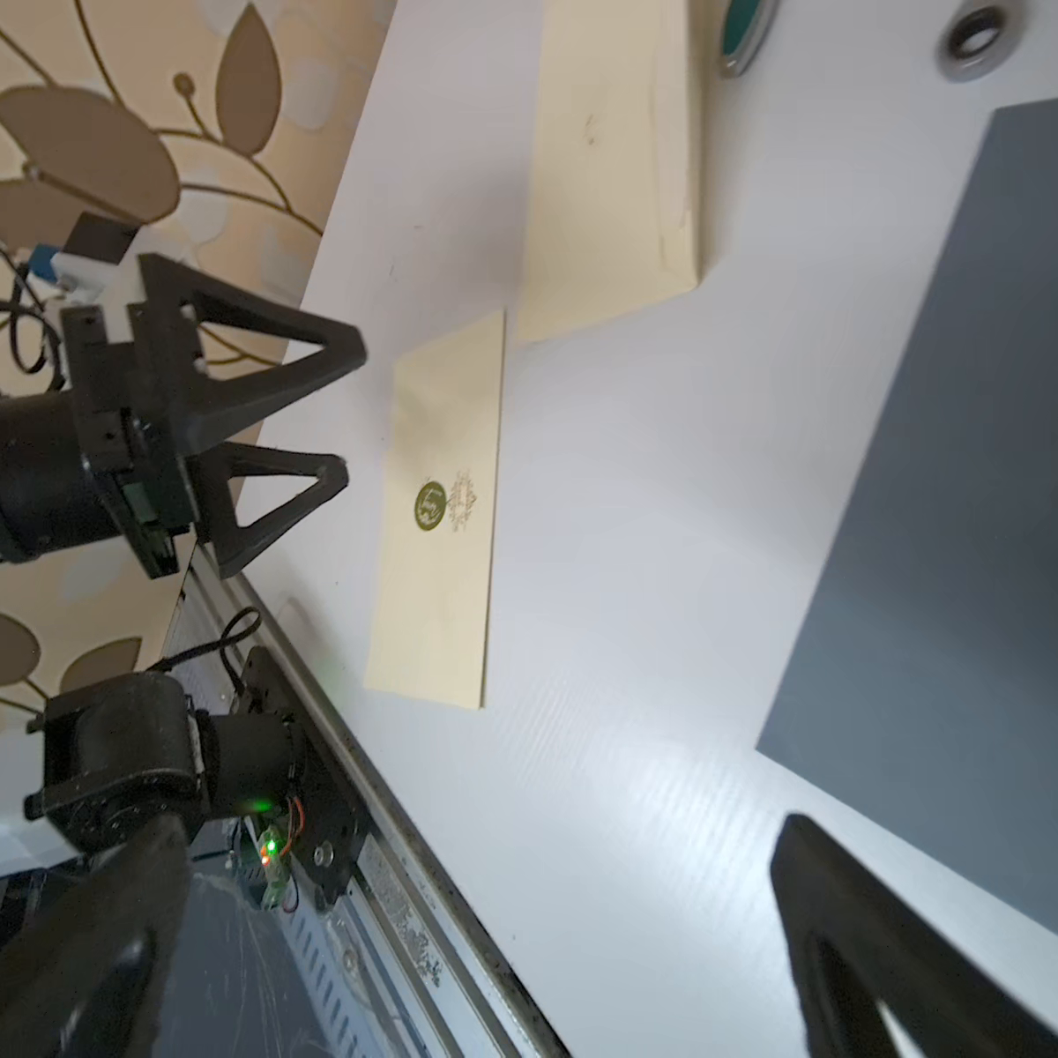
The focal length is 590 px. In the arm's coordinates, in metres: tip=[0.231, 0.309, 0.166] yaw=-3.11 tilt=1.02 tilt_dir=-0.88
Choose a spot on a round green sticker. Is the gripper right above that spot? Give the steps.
Round green sticker: at (432, 497)
Going straight down, the gripper lands at: (806, 777)
Error right in the image ≈ -0.198 m
Error up in the image ≈ 0.139 m
Image right, in the arm's axes = (cos(yaw), sin(yaw)) = (cos(-3.11), sin(-3.11)) = (-1.000, -0.032)
Image up, in the arm's axes = (-sin(yaw), cos(yaw)) = (0.032, -1.000)
Move = error right × image right + error up × image up = -0.198 × (-1.000, -0.032) + 0.139 × (0.032, -1.000) = (0.202, -0.133) m
Target = tip + move = (0.231, 0.309) + (0.202, -0.133) = (0.433, 0.176) m
Distance to move = √(0.202² + (-0.133)²) = 0.242 m
Lined up (within 0.02 m)? 0.242 ≥ 0.02, so no
